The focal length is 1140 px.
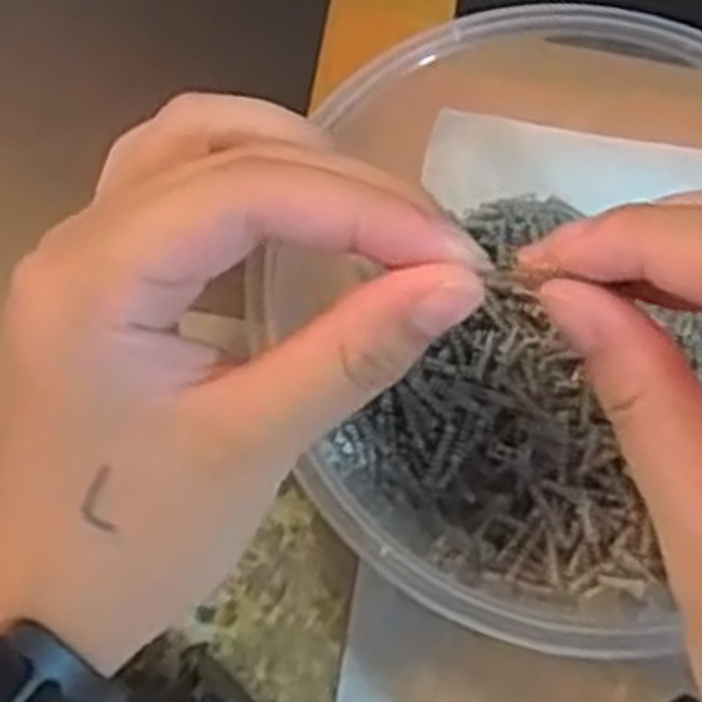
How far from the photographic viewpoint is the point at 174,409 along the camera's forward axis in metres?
0.219

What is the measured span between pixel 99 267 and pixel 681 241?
0.348ft

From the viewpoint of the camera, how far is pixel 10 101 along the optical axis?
370mm

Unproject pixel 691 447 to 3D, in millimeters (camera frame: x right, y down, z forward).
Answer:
(60, 16, 207)

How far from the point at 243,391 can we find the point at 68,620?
0.200ft

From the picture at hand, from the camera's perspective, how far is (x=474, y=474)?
11.07 inches

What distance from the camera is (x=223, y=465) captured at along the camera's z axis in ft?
0.724

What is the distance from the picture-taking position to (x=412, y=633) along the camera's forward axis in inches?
12.24

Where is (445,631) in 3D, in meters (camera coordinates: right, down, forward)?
(0.024, 0.072, 0.311)

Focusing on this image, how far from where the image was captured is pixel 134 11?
14.93 inches

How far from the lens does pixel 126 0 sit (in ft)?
1.249

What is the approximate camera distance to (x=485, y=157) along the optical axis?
13.75 inches

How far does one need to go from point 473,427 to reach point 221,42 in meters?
0.170

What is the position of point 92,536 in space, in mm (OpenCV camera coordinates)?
(-50, 35, 227)

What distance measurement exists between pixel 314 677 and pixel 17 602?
0.099 metres

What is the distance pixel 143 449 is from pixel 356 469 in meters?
0.072

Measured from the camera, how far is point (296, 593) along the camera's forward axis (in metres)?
0.316
